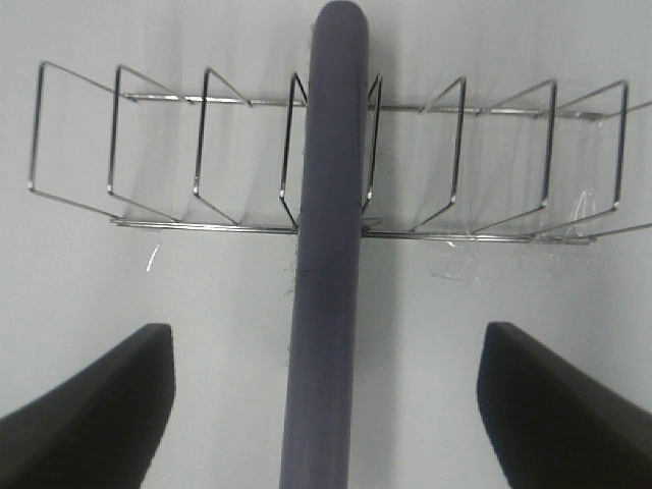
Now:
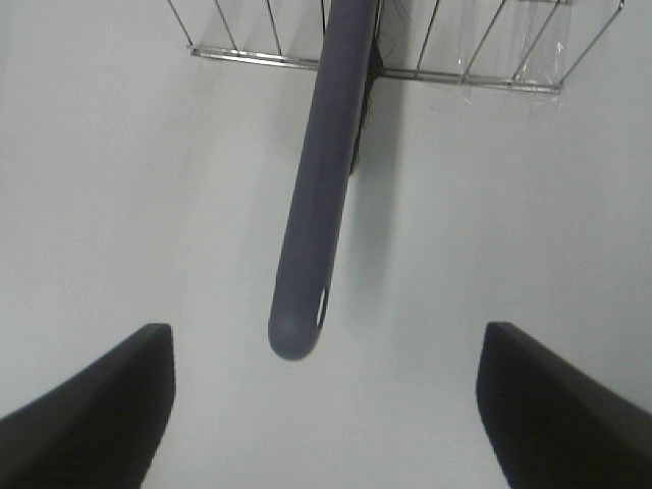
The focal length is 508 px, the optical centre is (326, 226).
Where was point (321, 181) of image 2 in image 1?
out of view
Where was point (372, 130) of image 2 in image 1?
[361, 310]
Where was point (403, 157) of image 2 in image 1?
[403, 342]
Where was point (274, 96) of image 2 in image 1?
[232, 274]
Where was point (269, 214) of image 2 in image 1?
[240, 434]
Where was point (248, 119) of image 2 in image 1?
[201, 309]
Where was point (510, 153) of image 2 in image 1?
[534, 327]
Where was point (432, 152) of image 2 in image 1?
[438, 332]
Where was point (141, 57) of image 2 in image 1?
[50, 237]
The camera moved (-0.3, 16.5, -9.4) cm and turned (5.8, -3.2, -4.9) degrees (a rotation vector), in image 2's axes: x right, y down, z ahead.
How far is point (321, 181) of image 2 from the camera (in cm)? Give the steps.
In image 1: out of view, so can't triangulate
Depth ≈ 26.8 cm
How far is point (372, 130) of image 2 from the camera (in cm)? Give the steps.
In image 1: (361, 310)
Lens distortion: small
Without the rotation = (361, 310) rotated by (-5.8, 3.2, 4.9) degrees = (381, 368)
Shift in y = 368 − 130 = 238 px
Pixels from centre = 368 − 226 = 142 px
Depth = (focal length × move down − pixels from centre × move ahead) ÷ shift = (508 × 16.5 − 142 × (-9.4)) ÷ 238 = (8382 − (-1334.8)) ÷ 238 = 9716.8 ÷ 238 = 40.8 cm
